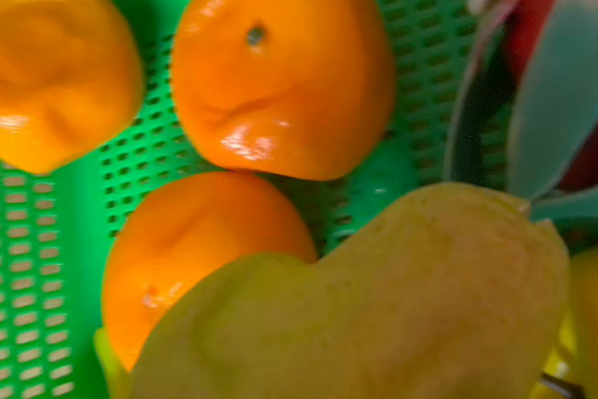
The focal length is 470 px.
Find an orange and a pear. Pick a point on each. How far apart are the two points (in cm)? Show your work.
Orange: at (283, 72), depth ~ 13.8 cm
Pear: at (334, 386), depth ~ 6.7 cm
Gap in the image plane ~ 5.6 cm
Depth gap = 13.8 - 6.7 = 7.1 cm
Total distance = sqrt(gap in the image plane**2 + depth gap**2) = sqrt(5.6**2 + 7.1**2) = 9.0 cm
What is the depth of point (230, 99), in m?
0.144
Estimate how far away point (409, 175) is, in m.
0.170
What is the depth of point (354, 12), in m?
0.144
